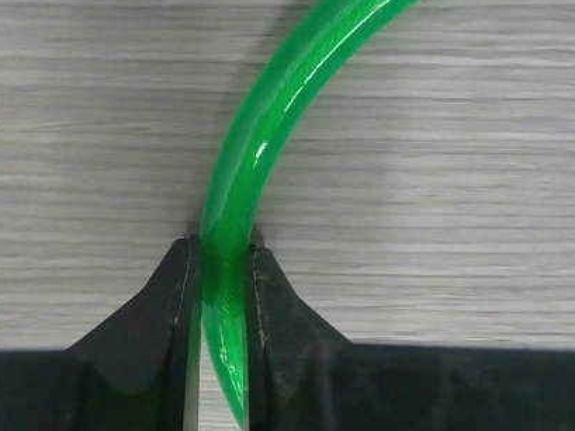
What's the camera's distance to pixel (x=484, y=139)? 14.0 cm
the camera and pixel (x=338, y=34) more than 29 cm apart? no
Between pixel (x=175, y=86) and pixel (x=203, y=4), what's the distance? 1.9 cm
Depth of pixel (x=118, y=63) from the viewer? 12.8 cm
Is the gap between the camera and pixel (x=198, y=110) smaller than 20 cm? yes
